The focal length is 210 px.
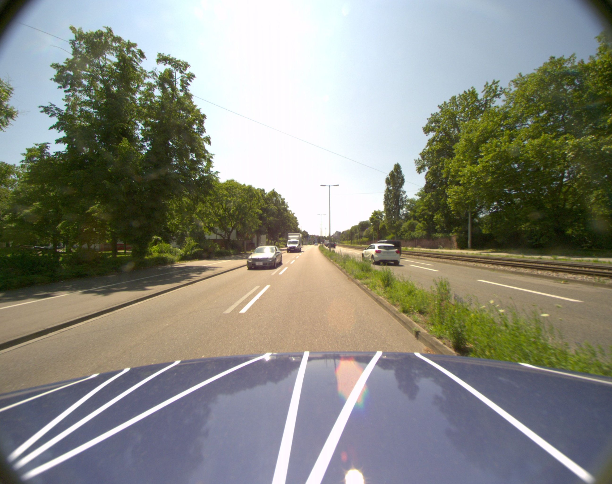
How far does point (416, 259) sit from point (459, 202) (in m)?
13.7

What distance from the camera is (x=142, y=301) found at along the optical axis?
6.25 m

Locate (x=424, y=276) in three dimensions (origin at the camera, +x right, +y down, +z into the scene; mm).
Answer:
(5495, 1497, 10039)

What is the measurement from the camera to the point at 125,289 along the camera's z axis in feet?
25.6

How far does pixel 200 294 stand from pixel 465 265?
15.5m

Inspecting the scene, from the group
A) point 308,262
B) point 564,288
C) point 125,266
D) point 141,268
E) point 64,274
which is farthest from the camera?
point 308,262

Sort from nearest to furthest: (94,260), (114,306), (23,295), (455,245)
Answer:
(114,306), (23,295), (94,260), (455,245)

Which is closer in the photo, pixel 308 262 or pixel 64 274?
pixel 64 274

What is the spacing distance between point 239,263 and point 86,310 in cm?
1186

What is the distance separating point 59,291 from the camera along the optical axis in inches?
290

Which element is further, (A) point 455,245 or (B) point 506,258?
(A) point 455,245

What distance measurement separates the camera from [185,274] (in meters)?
11.5

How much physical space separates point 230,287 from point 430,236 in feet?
135

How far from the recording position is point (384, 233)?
71860 mm

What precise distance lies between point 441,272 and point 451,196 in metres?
22.3

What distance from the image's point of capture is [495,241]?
31.7 meters

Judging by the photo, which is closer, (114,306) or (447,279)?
(114,306)

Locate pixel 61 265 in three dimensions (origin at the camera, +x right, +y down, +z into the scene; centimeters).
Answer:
(-988, 84, 863)

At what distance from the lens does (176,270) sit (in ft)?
41.6

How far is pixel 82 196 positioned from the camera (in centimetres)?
1161

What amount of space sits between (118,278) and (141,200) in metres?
5.19

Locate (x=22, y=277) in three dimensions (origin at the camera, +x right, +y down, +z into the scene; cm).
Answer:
(-990, 115, 748)

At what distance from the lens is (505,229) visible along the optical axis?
28698 mm
